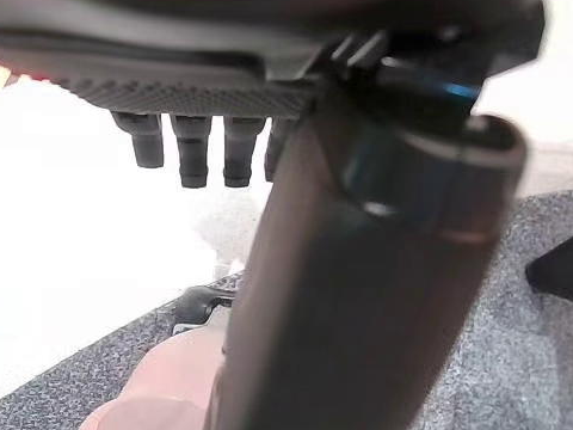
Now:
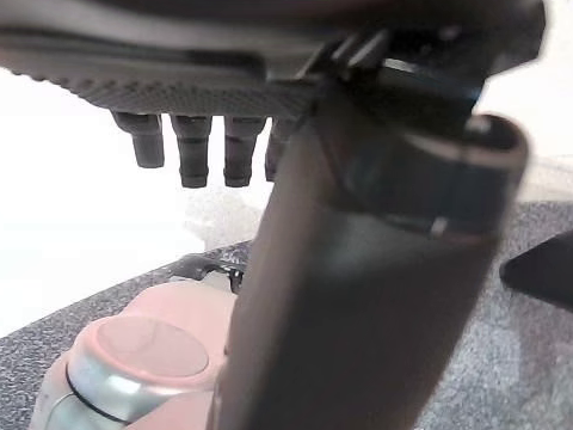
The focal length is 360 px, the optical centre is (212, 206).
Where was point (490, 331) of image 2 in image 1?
[522, 338]
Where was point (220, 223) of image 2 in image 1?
[221, 252]
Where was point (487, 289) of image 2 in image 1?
[514, 293]
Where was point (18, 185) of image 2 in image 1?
[11, 234]
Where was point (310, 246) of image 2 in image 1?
on the gripper
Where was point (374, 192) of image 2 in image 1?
on the gripper
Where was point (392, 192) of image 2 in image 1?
on the gripper
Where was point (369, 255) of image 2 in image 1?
on the gripper
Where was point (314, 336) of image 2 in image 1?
on the gripper
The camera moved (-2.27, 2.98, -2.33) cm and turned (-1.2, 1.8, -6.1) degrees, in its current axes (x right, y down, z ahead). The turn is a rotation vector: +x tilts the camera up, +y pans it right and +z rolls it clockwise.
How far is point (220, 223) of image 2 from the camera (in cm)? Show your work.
Match in image 1: (221, 252)
Lens distortion: small
Corrected for the turn = (221, 252) rotated by (1.2, -1.8, 6.1) degrees = (205, 244)
Disparity in y = 244 - 223 = 21 px
Pixels from centre = 244 - 206 = 38 px
Depth = (focal length * move down - pixels from centre * move ahead) / disparity = (360 * 2.98 - 38 * (-2.33)) / 21 = (1072.8 - (-88.54)) / 21 = 1161.34 / 21 = 55.3 cm
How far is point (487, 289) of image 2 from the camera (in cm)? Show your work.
Match in image 1: (514, 293)
Lens distortion: small
Corrected for the turn = (514, 293) rotated by (1.2, -1.8, 6.1) degrees = (484, 313)
Disparity in y = 313 - 289 = 24 px
Pixels from centre = 313 - 206 = 107 px
Depth = (focal length * move down - pixels from centre * move ahead) / disparity = (360 * 2.98 - 107 * (-2.33)) / 24 = (1072.8 - (-249.31)) / 24 = 1322.11 / 24 = 55.1 cm
